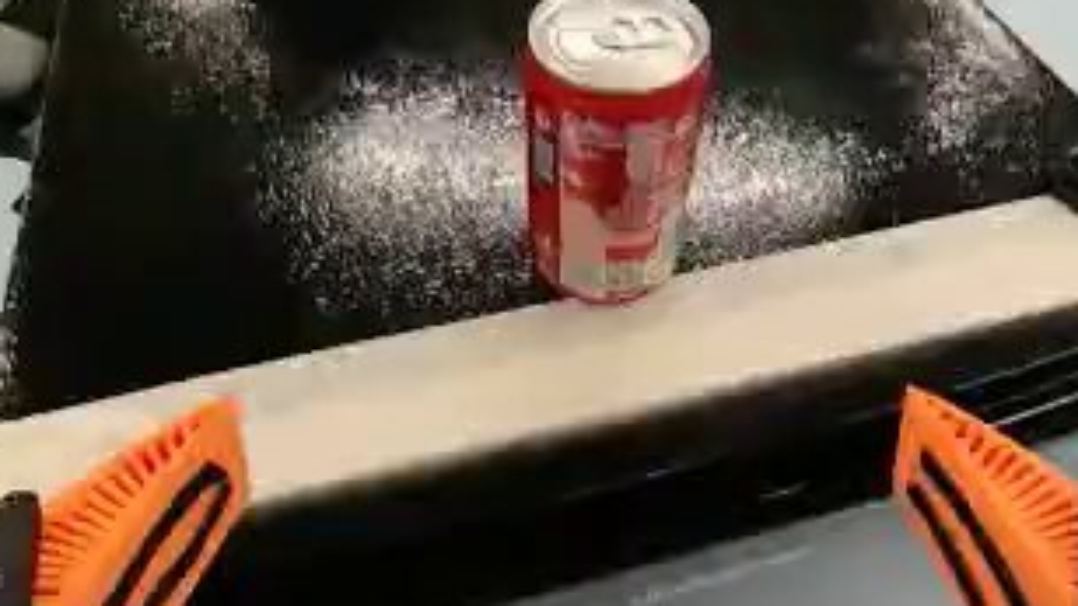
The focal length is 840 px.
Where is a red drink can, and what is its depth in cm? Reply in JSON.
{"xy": [610, 183], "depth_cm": 26.4}
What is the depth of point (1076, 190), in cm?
34.6
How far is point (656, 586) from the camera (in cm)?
29.8
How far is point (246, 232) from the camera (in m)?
0.338
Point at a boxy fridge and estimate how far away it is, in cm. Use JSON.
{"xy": [362, 26], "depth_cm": 42.9}
